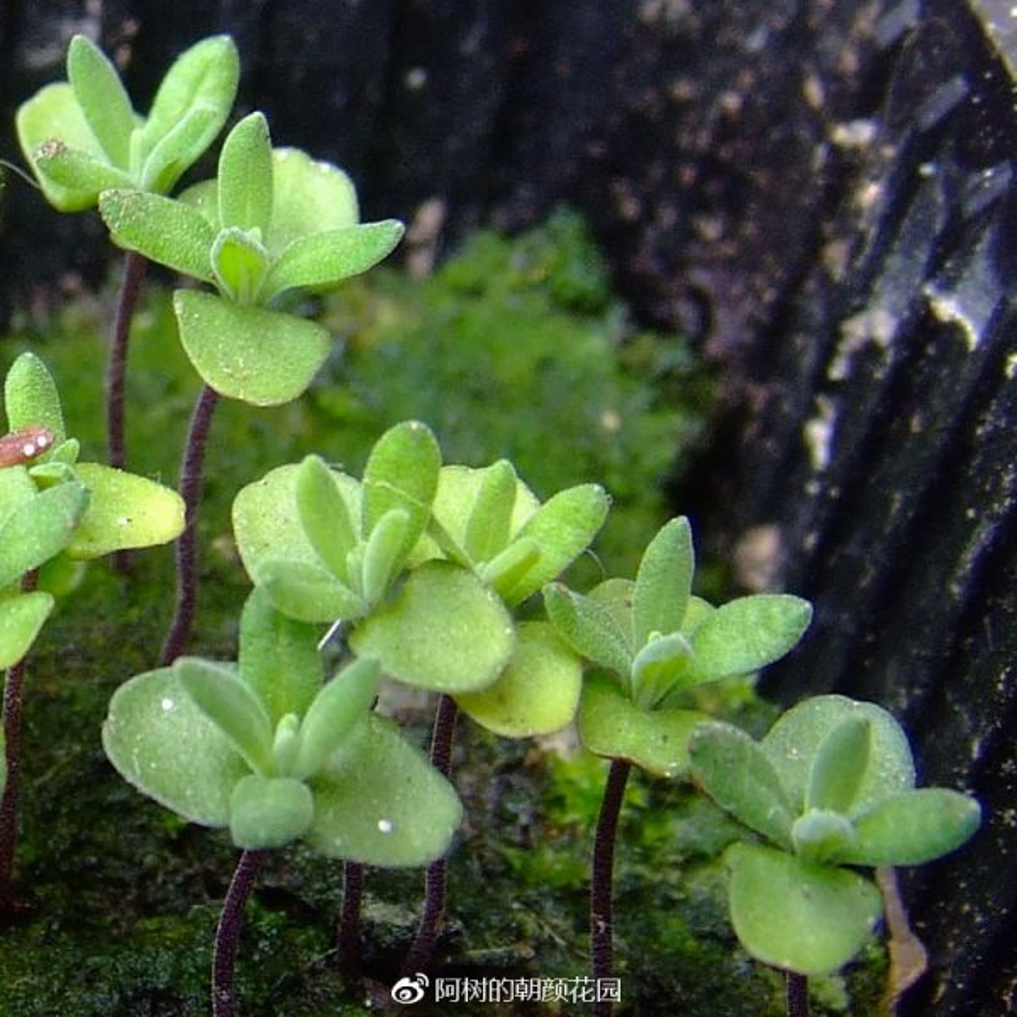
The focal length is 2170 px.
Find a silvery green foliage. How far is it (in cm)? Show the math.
Position in the image: (280, 750)
Endpoints: (121, 689), (460, 817)
Size in pixels = sqrt((460 - 121)^2 + (817 - 689)^2) = 362 px
Physical size ≈ 1.8 cm
Distance from the camera = focal length * physical size / size in pixels = 2170 * 1.8 / 362 = 10.8 cm
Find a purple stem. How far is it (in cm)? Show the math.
Position in the image: (121, 366)
Endpoints: (114, 566), (127, 251)
Size in pixels = sqrt((127 - 114)^2 + (566 - 251)^2) = 315 px
Physical size ≈ 2.1 cm
Distance from the camera = focal length * physical size / size in pixels = 2170 * 2.1 / 315 = 14.5 cm
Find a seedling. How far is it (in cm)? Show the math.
Position in the image: (248, 272)
Endpoints: (172, 658), (263, 119)
Size in pixels = sqrt((263 - 172)^2 + (658 - 119)^2) = 547 px
Physical size ≈ 3.1 cm
Distance from the camera = focal length * physical size / size in pixels = 2170 * 3.1 / 547 = 12.3 cm
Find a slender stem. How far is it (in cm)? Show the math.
Position in the image: (192, 524)
Endpoints: (168, 663), (205, 385)
Size in pixels = sqrt((205 - 168)^2 + (663 - 385)^2) = 280 px
Physical size ≈ 1.8 cm
Distance from the camera = focal length * physical size / size in pixels = 2170 * 1.8 / 280 = 13.9 cm
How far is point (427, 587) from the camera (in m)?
0.12
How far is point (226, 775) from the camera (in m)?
0.11
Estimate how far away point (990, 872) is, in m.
0.13
